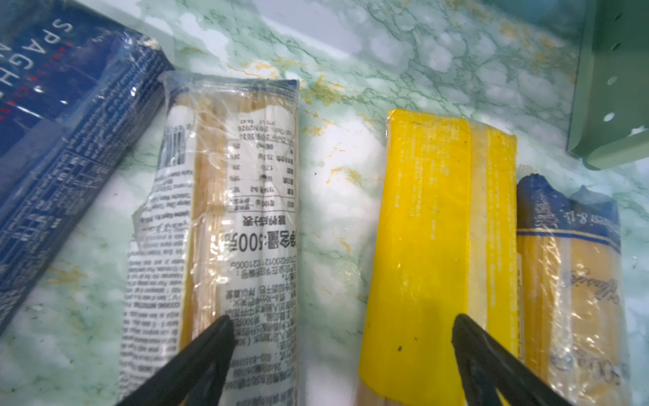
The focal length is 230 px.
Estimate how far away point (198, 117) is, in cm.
11.4
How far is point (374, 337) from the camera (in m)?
0.110
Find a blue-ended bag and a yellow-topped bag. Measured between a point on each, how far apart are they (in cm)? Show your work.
Blue-ended bag: pixel (82, 95), depth ≈ 10.7 cm
Yellow-topped bag: pixel (445, 257), depth ≈ 11.4 cm
Difference in the image plane ≈ 18.9 cm
Depth difference = 11.4 - 10.7 = 0.7 cm
Straight-line distance = sqrt(difference in the image plane^2 + depth difference^2) = sqrt(18.9^2 + 0.7^2) = 18.9 cm
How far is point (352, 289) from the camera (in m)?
0.136
